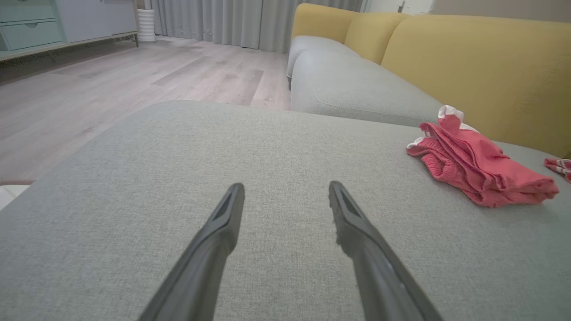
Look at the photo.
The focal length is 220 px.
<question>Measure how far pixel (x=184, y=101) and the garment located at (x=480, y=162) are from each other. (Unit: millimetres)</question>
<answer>526 mm</answer>
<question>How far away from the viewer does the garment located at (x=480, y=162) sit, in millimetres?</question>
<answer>273 mm</answer>
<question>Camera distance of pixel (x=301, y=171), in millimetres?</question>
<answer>285 mm</answer>
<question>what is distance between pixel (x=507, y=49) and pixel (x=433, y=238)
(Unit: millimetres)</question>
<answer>847 mm</answer>
